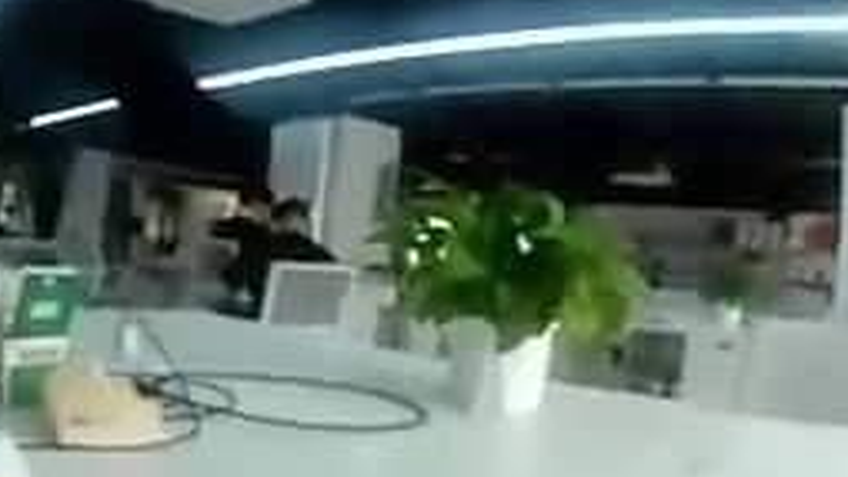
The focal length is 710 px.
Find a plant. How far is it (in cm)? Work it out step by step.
Location: (505, 258)
Opposite edges: (509, 185), (509, 348)
Apparent span = 348 - 185 = 163 px
True span ~ 21.2 cm
Depth = focal length * true span / apparent span = 710 * 21.2 / 163 = 92.3 cm
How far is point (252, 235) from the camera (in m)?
3.543
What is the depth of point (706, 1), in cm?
344.4
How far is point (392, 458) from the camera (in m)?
0.697
